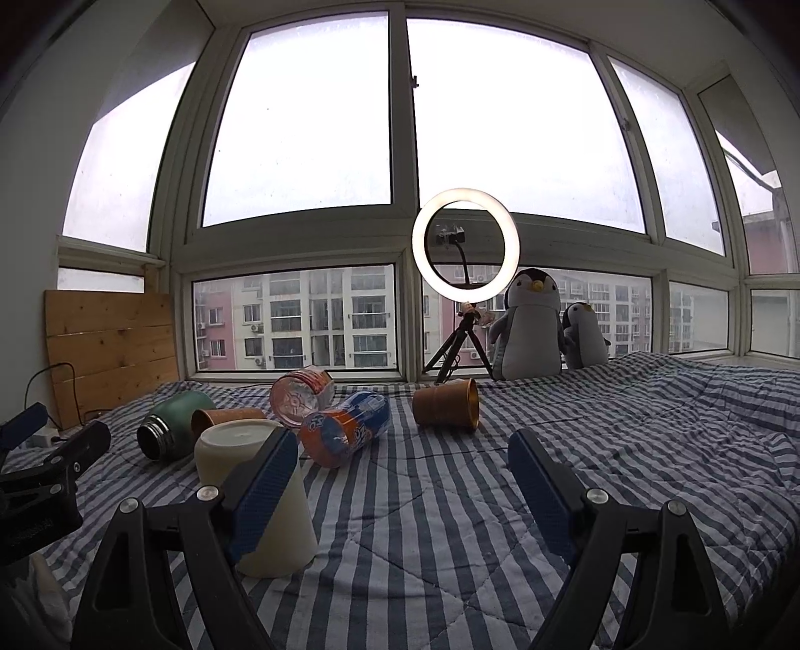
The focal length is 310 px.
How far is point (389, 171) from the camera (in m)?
0.753
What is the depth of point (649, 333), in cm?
85.5
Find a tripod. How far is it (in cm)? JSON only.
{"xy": [451, 346], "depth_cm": 75.0}
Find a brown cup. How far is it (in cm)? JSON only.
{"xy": [448, 405], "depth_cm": 40.7}
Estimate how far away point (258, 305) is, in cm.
80.9
